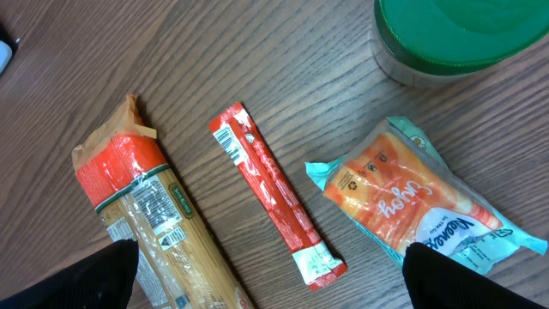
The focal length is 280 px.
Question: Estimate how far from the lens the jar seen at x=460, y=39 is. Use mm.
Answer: About 104 millimetres

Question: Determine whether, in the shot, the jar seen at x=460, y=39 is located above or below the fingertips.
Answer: Above

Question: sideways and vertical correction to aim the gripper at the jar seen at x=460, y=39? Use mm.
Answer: 71 millimetres right; 67 millimetres up

